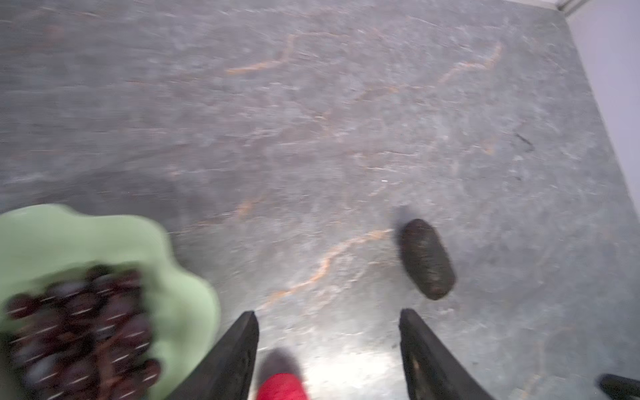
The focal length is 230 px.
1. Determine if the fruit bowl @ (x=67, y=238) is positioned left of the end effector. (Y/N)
Y.
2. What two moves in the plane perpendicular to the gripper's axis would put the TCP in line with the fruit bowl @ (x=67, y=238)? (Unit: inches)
8.2 inches to the left, 0.9 inches down.
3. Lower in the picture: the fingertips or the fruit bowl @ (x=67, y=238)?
The fingertips.
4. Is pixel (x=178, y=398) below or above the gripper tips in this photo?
Below.
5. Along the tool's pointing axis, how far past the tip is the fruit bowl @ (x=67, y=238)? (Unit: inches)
~3.6 inches.
